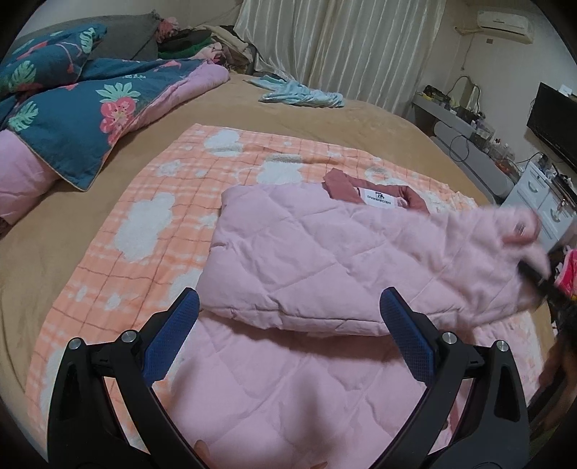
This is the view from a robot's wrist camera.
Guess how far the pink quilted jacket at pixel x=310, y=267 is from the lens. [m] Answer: around 0.207 m
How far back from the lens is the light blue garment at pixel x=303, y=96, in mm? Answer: around 892 mm
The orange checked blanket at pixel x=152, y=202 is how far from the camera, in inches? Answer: around 12.8 in
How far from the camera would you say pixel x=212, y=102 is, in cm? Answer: around 74.2 cm
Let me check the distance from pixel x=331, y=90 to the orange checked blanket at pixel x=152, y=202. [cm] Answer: around 254.4 cm
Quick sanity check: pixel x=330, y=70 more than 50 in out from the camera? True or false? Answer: true
